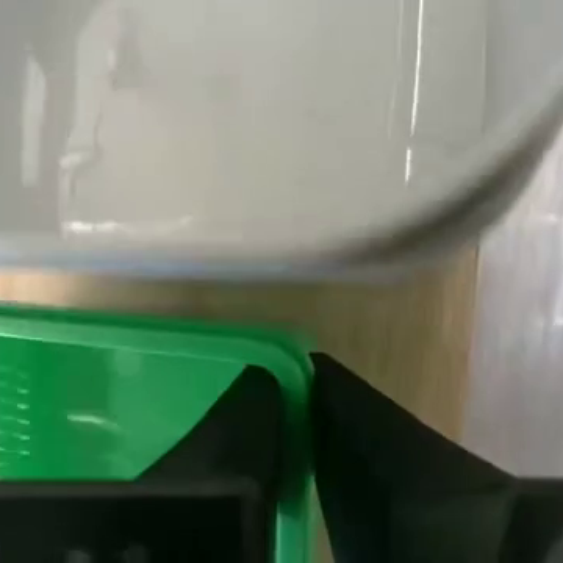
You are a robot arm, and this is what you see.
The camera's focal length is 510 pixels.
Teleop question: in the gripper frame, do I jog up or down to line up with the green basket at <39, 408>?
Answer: down
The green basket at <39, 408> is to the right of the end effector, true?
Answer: no
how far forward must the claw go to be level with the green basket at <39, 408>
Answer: 77 millimetres
